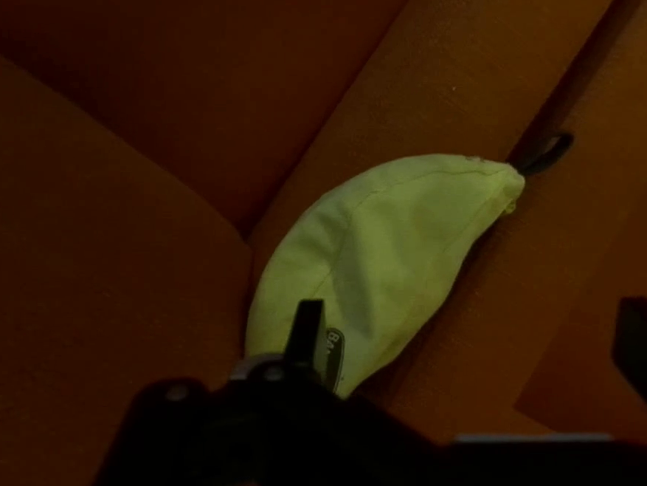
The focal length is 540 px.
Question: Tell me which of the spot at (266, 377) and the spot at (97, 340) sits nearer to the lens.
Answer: the spot at (266, 377)

